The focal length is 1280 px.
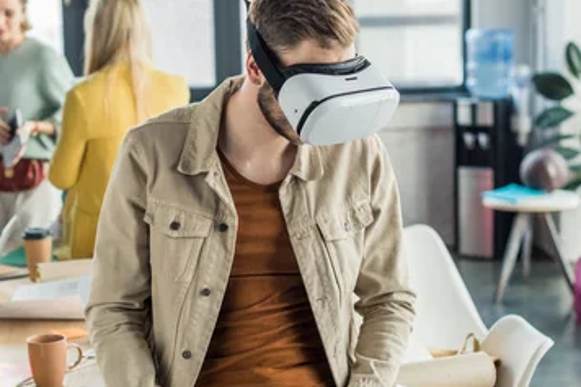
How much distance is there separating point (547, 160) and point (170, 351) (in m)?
4.55

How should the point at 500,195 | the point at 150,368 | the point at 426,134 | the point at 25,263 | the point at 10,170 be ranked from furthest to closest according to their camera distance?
the point at 426,134 > the point at 500,195 > the point at 10,170 > the point at 25,263 > the point at 150,368

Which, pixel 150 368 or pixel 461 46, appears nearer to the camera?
pixel 150 368

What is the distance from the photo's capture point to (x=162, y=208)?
2.18 meters

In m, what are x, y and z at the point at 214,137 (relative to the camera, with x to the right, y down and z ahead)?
(-0.13, -0.10, 2.19)

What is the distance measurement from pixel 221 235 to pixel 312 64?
13.6 inches

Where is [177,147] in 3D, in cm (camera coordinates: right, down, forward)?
(-20, -8, 221)

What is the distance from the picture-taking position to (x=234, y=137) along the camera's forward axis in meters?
2.23

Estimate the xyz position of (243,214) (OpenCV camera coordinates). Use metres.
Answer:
(-0.08, 0.04, 2.20)

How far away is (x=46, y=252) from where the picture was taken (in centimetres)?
340

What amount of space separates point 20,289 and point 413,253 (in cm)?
115

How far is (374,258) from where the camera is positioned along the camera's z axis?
90.8 inches

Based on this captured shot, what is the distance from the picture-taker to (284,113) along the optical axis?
2.04m

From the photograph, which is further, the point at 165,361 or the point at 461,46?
the point at 461,46

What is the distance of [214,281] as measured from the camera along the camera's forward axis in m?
2.16

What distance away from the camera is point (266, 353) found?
85.7 inches

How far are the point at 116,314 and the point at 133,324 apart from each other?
0.12 ft

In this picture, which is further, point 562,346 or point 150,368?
point 562,346

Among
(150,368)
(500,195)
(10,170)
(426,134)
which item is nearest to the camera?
(150,368)

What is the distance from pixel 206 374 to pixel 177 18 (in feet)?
18.8

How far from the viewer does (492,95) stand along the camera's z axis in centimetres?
742

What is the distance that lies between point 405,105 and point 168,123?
5520mm

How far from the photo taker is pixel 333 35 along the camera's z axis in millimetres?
2032
